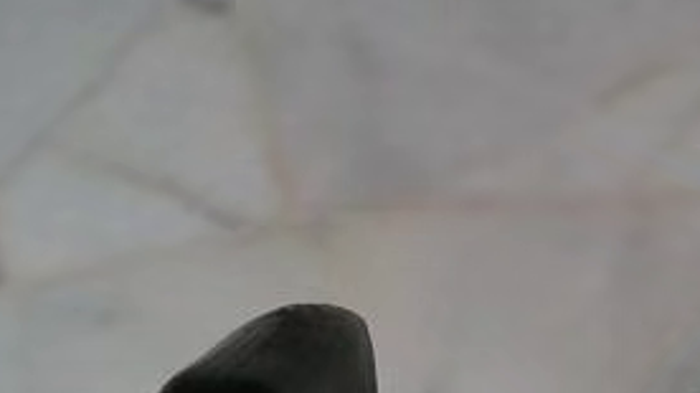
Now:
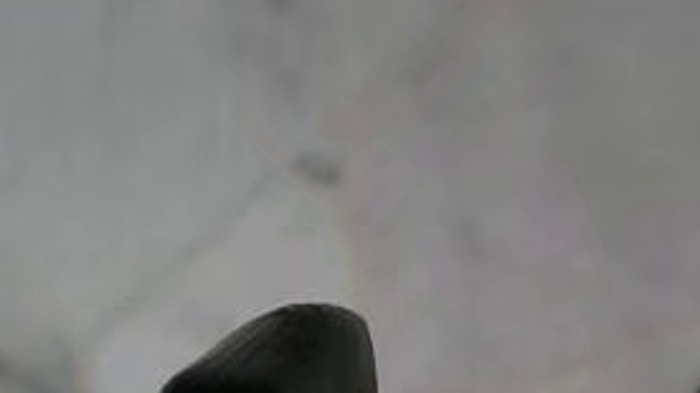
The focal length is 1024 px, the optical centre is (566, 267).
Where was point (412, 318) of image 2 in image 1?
[309, 136]
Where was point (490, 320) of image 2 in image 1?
[387, 130]
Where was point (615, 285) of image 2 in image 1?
[506, 83]
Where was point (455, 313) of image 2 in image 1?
[352, 126]
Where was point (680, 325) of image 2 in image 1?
[574, 116]
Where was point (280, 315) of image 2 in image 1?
on the gripper
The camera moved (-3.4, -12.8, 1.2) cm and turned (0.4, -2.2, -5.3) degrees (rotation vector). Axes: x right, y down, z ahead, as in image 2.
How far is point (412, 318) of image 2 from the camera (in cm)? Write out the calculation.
In image 1: (309, 136)
Lens distortion: small
With the camera's turn undone = (309, 136) rotated by (-0.4, 2.2, 5.3) degrees = (363, 123)
Disparity in y = 123 - 318 = -195 px
Pixels from centre = 123 - 267 = -144 px
Depth = (focal length × move down - pixels from centre × move ahead) / disparity = (1024 × (-12.8) - (-144) × 1.2) / (-195) = (-13107.2 - (-172.8)) / (-195) = -12934.4 / (-195) = 66.3 cm
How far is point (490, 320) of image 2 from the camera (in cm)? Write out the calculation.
In image 1: (387, 130)
Lens distortion: small
With the camera's turn undone = (387, 130) rotated by (-0.4, 2.2, 5.3) degrees = (440, 124)
Disparity in y = 124 - 320 = -196 px
Pixels from centre = 124 - 267 = -143 px
Depth = (focal length × move down - pixels from centre × move ahead) / disparity = (1024 × (-12.8) - (-143) × 1.2) / (-196) = (-13107.2 - (-171.6)) / (-196) = -12935.6 / (-196) = 66.0 cm
